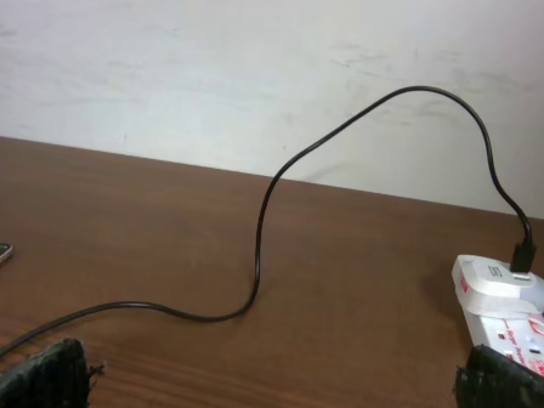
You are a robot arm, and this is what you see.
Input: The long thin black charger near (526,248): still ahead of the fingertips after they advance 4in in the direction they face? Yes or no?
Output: yes
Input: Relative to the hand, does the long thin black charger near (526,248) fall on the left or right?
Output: I'd say right.
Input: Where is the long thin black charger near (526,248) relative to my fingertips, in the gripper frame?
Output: Move 8.3in to the right, 3.6in down and 8.8in forward.
